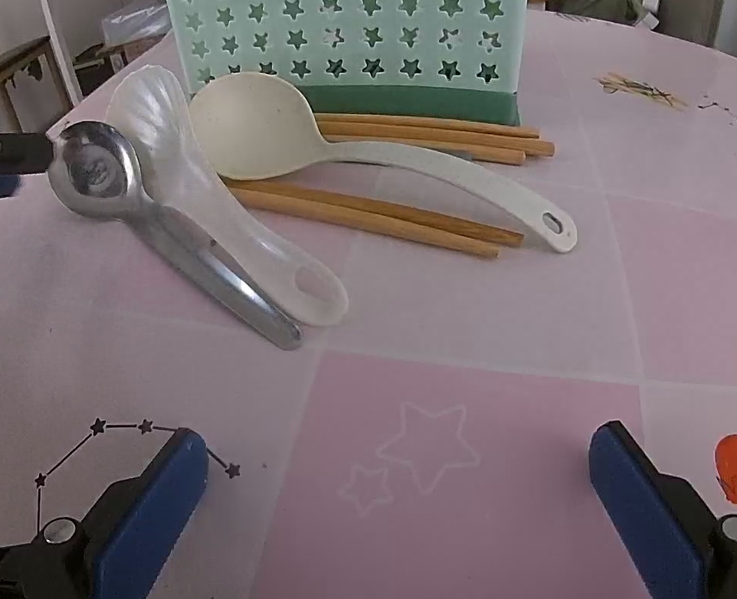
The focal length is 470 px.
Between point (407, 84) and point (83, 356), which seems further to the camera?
point (407, 84)

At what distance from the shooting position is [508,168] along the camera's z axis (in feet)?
0.654

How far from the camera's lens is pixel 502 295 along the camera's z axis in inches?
5.91

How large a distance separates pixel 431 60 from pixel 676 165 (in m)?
0.139

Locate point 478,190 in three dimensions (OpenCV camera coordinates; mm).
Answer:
(39, -39, 163)

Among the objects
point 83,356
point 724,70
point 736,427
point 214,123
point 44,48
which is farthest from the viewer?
point 44,48

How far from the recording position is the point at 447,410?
12.4cm

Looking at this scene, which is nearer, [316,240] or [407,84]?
[316,240]

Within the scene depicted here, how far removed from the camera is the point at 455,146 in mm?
201

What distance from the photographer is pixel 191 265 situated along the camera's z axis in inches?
6.66

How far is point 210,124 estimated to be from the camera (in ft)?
0.603

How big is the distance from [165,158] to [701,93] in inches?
14.59

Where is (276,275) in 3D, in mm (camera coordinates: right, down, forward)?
(-32, -8, 161)

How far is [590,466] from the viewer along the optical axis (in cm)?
10.4

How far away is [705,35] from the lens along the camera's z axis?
114.9 cm

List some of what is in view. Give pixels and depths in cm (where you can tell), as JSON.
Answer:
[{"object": "metal spoon", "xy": [109, 172], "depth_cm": 18.5}, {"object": "white ladle", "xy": [278, 126], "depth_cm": 19.1}, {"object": "clear spoon", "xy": [217, 195]}, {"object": "chopsticks", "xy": [401, 214], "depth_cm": 17.3}]

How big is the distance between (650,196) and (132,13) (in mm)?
1429

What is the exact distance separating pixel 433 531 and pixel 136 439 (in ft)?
0.288
